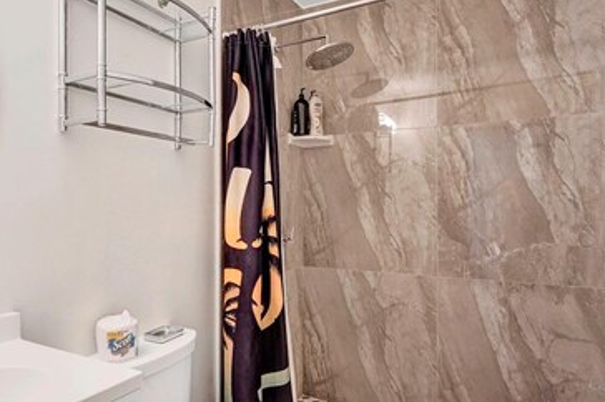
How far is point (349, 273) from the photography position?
2.72m

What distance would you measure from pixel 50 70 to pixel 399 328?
211 centimetres

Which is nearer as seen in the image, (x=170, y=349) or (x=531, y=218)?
(x=170, y=349)

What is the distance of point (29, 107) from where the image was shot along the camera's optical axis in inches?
48.5

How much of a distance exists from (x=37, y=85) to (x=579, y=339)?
97.1 inches

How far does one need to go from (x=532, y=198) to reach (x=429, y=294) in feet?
2.29

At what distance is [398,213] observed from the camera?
2.59 meters

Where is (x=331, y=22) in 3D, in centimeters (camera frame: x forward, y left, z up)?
(270, -16, 105)

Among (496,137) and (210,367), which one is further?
(496,137)

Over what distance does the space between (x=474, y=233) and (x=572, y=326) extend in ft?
1.93

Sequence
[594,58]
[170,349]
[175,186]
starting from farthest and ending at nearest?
[594,58] → [175,186] → [170,349]

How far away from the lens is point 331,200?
2.76 m

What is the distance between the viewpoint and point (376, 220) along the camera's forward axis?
2650 millimetres

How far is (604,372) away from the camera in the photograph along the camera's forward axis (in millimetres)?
2247

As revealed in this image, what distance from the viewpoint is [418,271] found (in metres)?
2.56

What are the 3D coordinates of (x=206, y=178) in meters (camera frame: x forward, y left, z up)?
(1.95, 0.41, 0.10)

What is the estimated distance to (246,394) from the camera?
6.30 feet

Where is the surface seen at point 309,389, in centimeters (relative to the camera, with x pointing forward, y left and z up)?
(281, -3, -112)

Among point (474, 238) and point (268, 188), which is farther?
point (474, 238)

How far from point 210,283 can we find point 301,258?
92 centimetres

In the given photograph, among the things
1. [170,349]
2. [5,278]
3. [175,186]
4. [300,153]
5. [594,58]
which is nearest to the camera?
[5,278]

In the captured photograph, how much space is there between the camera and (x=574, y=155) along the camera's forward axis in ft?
7.45

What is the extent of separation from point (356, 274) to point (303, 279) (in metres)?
0.33
